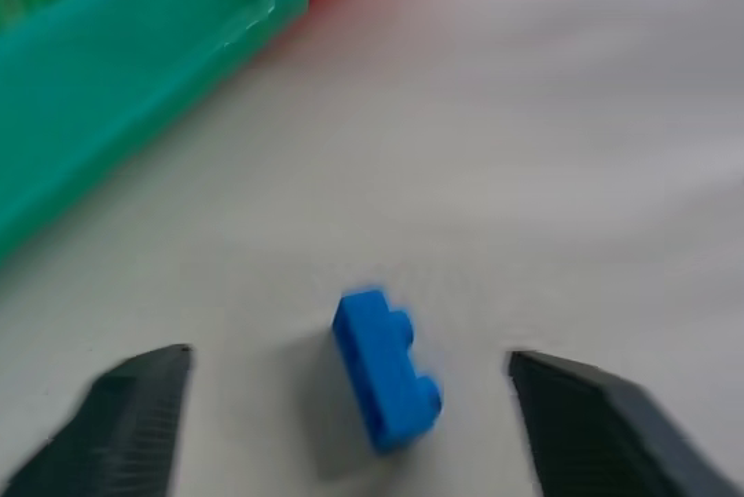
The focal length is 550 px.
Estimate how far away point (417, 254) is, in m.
0.14
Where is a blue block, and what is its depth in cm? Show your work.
Position in the image: (385, 368)
Endpoints: (361, 290), (413, 438)
Size in pixels = √((413 - 361)² + (438 - 290)²) = 157 px
True size ≈ 3.4 cm
Depth = focal length × true size / size in pixels = 550 × 3.4 / 157 = 11.9 cm
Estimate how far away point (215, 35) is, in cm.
13.7
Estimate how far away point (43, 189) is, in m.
0.12
